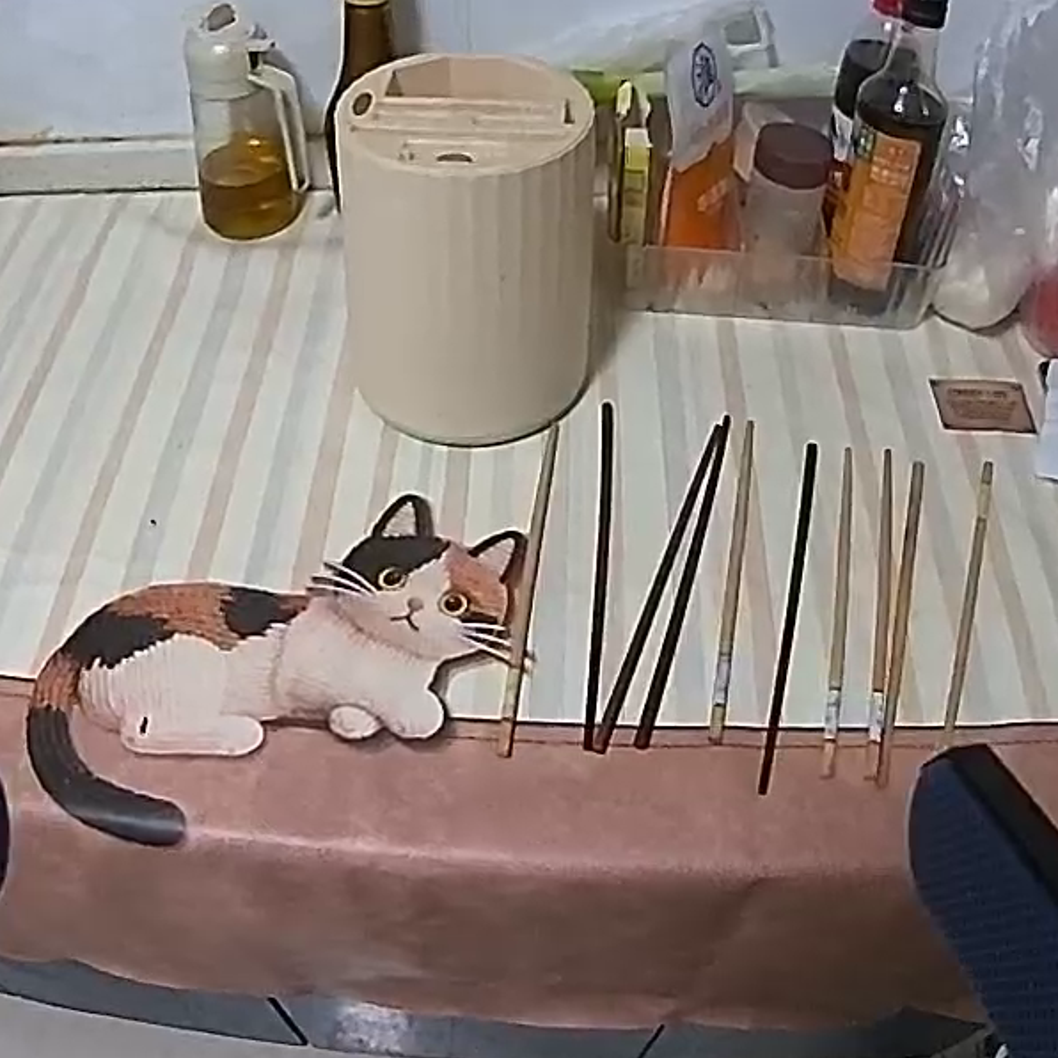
If you trim the photo inward from its right edge, which gets cut off first, the printed cat or the dark chopstick at [709, 467]?
the dark chopstick
Suppose the printed cat gets bumped rightward in the photo. Does that move it toward the centre?
yes
